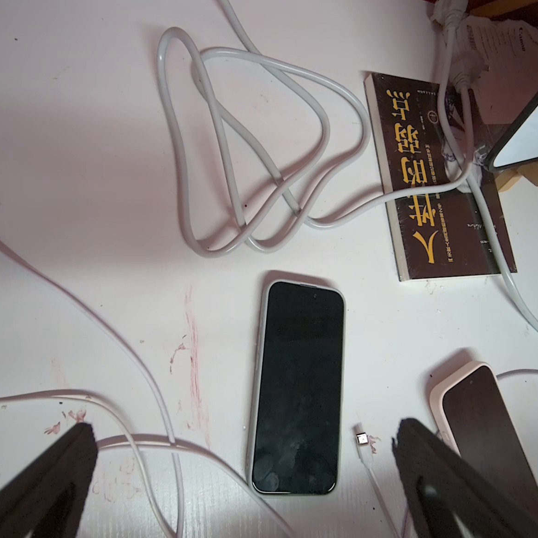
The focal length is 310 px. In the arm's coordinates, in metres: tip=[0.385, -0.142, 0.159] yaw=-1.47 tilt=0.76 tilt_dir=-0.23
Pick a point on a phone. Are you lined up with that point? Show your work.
Phone: pixel (296, 408)
Spot straight below the gripper: (189, 380)
Offset right in the picture: about 0.082 m
Offset up in the picture: about -0.021 m
Picture right, in the arm's axes = (cos(yaw), sin(yaw)) = (cos(-1.47), sin(-1.47)) = (0.101, -0.995)
Picture up, in the arm's axes = (-sin(yaw), cos(yaw)) = (0.995, 0.101)
Move = offset right * picture right + offset up * picture up = 0.082 * (0.101, -0.995) + (-0.021) * (0.995, 0.101) = (-0.013, -0.084) m
Goal = tip + move = (0.385, -0.142) + (-0.013, -0.084) = (0.372, -0.226) m
Distance to move = sqrt((-0.013)^2 + (-0.084)^2) = 0.085 m
Lined up (within 0.02 m)? 0.085 >= 0.02, so no
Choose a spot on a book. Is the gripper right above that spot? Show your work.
Book: pixel (438, 233)
Spot straight below the gripper: (189, 380)
Offset right in the picture: about 0.240 m
Offset up in the picture: about 0.123 m
Picture right, in the arm's axes = (cos(yaw), sin(yaw)) = (cos(-1.47), sin(-1.47)) = (0.101, -0.995)
Picture up, in the arm's axes = (-sin(yaw), cos(yaw)) = (0.995, 0.101)
Move = offset right * picture right + offset up * picture up = 0.240 * (0.101, -0.995) + 0.123 * (0.995, 0.101) = (0.147, -0.226) m
Goal = tip + move = (0.385, -0.142) + (0.147, -0.226) = (0.532, -0.368) m
Distance to move = sqrt(0.147^2 + (-0.226)^2) = 0.270 m
Lined up (within 0.02 m)? 0.270 >= 0.02, so no
